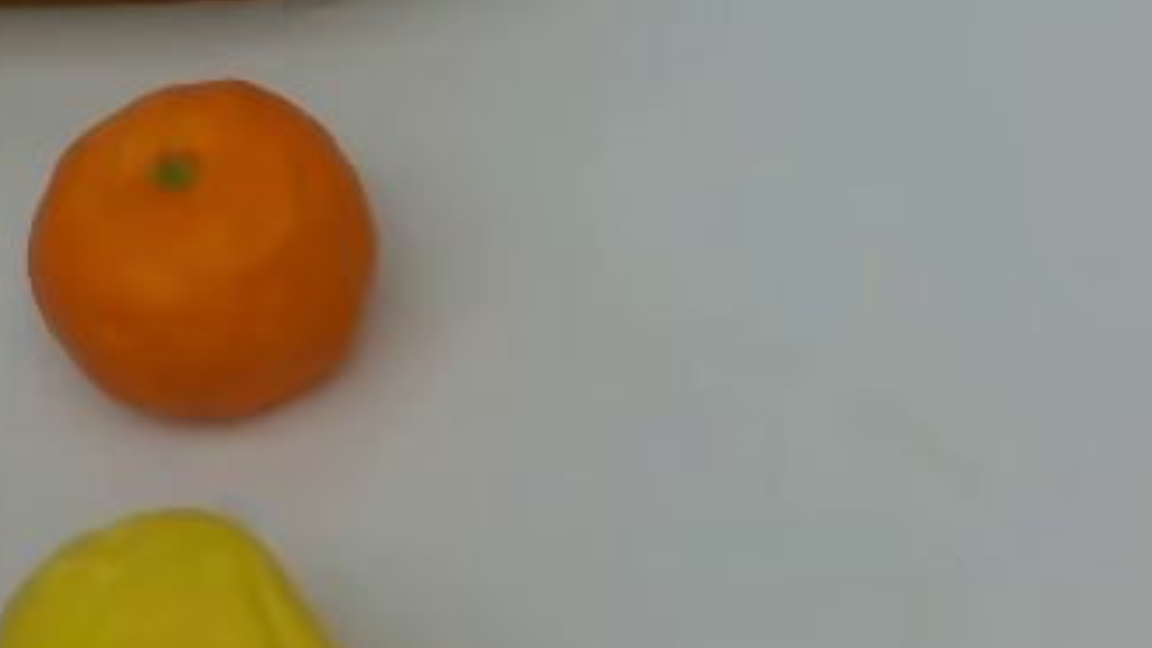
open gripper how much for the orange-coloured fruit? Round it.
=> 0.07 m.
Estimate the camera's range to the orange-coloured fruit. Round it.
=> 0.42 m.
